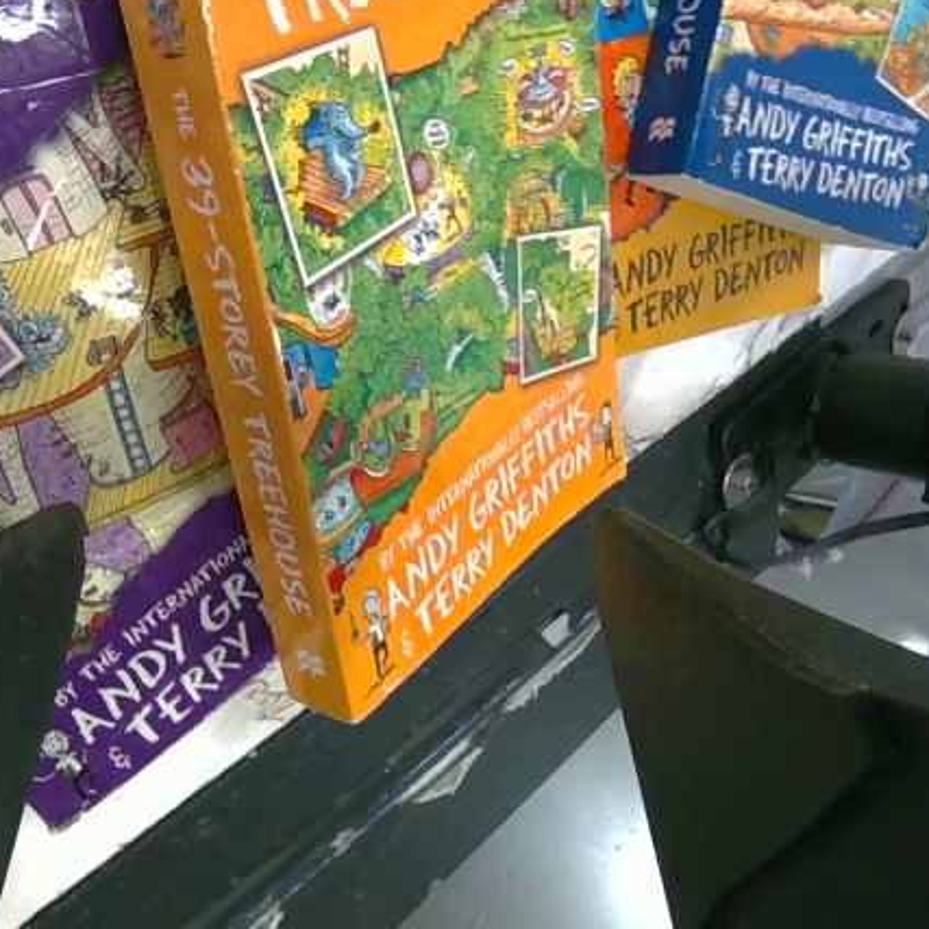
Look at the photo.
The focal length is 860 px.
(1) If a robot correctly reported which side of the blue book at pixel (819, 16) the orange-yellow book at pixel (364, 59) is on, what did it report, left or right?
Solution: left
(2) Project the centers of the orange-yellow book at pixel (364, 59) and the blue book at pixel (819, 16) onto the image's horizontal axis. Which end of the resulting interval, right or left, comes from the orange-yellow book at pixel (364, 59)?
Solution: left
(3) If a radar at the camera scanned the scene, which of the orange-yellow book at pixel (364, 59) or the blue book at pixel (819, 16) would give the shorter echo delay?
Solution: the orange-yellow book
